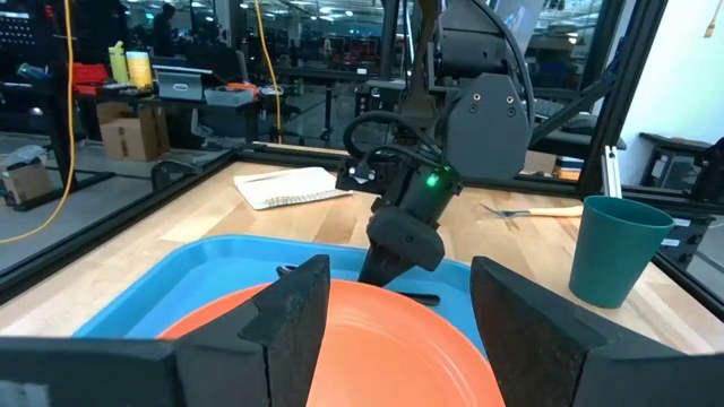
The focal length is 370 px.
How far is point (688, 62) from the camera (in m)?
2.972
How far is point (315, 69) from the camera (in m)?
3.362
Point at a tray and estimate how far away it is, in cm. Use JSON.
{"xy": [220, 265], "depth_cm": 41.9}
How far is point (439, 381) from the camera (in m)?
0.284
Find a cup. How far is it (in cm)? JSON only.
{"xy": [625, 226], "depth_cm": 37.0}
